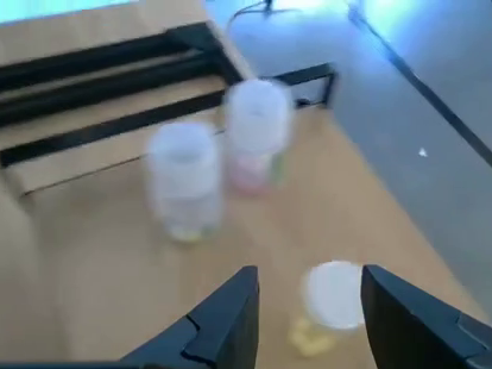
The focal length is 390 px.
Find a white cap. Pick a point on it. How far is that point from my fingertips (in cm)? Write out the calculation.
Where the fingertips would meet: pixel (317, 279), depth: about 10.9 cm
White cap: pixel (334, 277), depth: about 14.4 cm
Forward = object depth - fingertip depth = 14.4 - 10.9 = 3.5 cm
Right of the fingertips: about 1.0 cm
Down from the fingertips: about 0.5 cm
Straight-line distance = sqrt(forward^2 + right^2 + down^2) = sqrt(3.5^2 + 1.0^2 + 0.5^2) = 3.7 cm
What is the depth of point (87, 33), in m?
0.501
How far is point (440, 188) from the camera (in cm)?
158.4
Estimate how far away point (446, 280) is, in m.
0.218
